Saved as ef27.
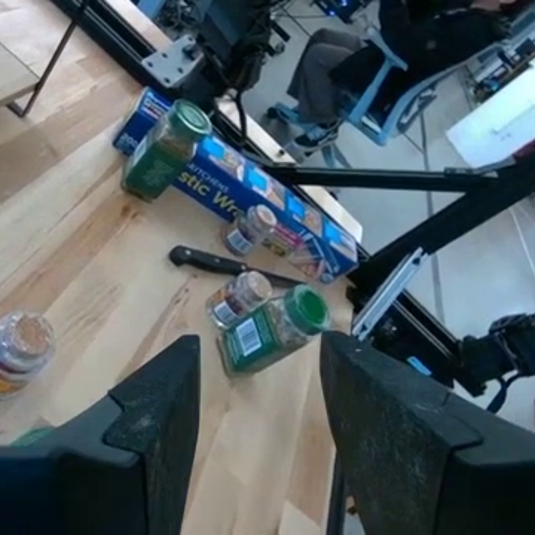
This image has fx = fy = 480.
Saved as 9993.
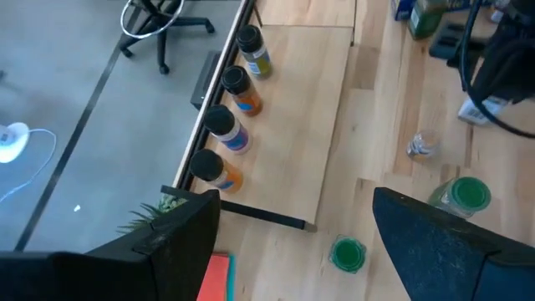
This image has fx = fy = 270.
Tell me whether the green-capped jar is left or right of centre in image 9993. right
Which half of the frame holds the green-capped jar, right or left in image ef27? left
